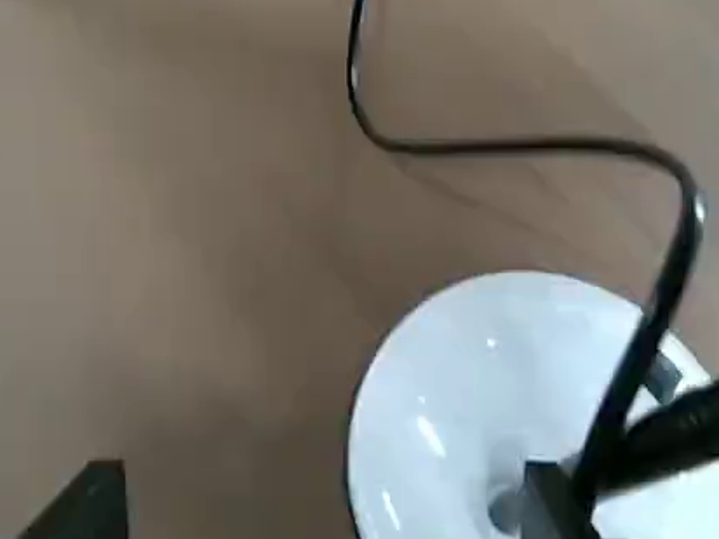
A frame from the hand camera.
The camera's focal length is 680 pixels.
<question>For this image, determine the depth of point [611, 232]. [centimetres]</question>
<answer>28.7 centimetres</answer>
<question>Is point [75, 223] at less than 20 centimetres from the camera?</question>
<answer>no</answer>
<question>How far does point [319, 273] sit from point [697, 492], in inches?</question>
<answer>6.0 inches</answer>
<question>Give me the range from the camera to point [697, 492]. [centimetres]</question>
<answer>22.8 centimetres</answer>
